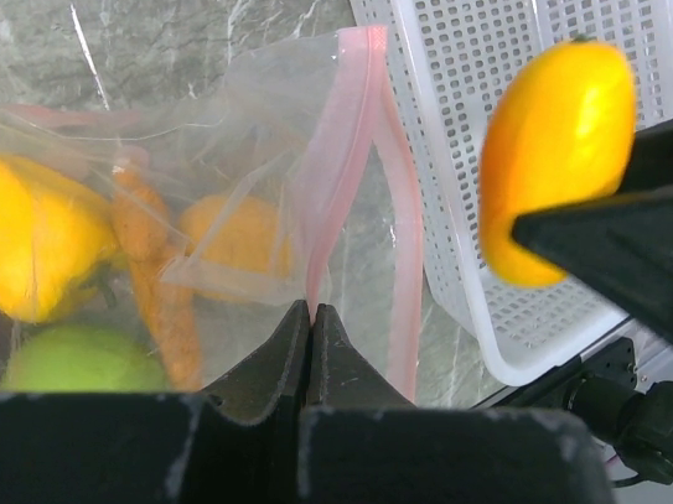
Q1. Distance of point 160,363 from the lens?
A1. The distance from the camera to point 160,363 is 30.7 cm.

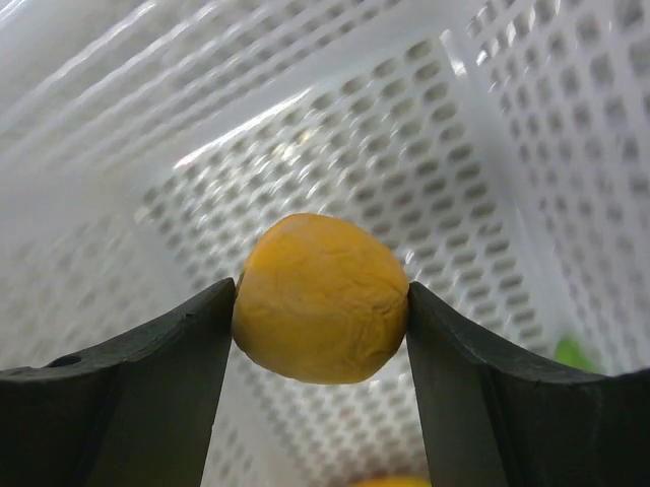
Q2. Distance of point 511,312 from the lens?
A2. The distance from the camera to point 511,312 is 19.3 cm.

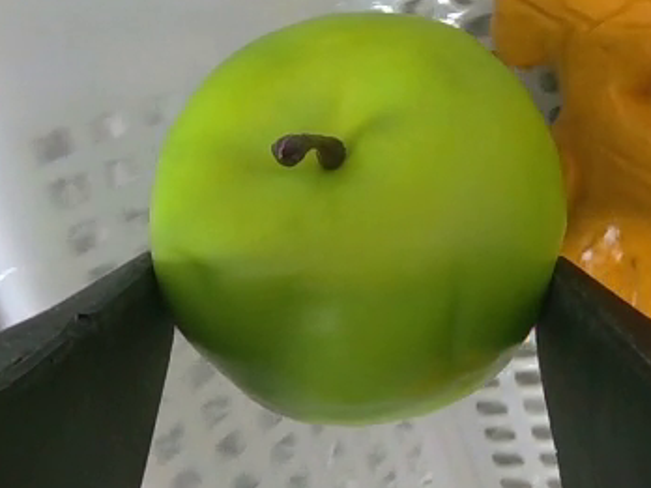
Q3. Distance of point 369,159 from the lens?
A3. The distance from the camera to point 369,159 is 11.6 cm.

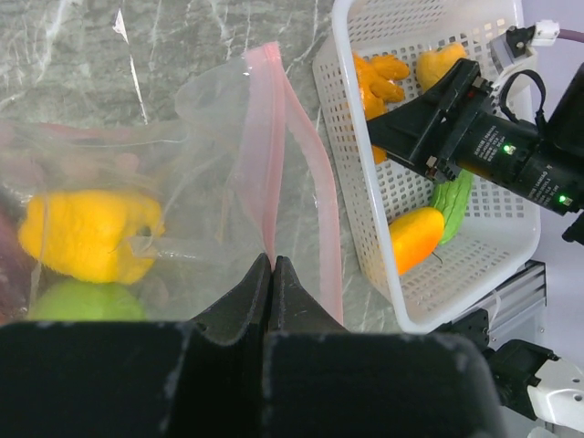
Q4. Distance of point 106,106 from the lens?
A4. The distance from the camera to point 106,106 is 30.7 cm.

